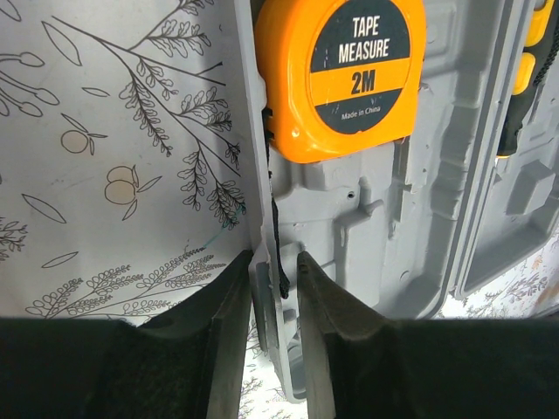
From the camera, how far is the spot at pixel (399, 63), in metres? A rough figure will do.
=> Looks like 0.11 metres.
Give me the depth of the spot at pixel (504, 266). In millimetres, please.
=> Looks like 264 millimetres.
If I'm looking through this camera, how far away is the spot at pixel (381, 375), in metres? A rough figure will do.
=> It's 0.04 metres away.
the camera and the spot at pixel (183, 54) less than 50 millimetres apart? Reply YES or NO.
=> NO
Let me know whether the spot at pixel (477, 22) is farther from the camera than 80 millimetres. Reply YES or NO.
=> YES
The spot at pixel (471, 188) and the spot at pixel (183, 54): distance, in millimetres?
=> About 150 millimetres apart.
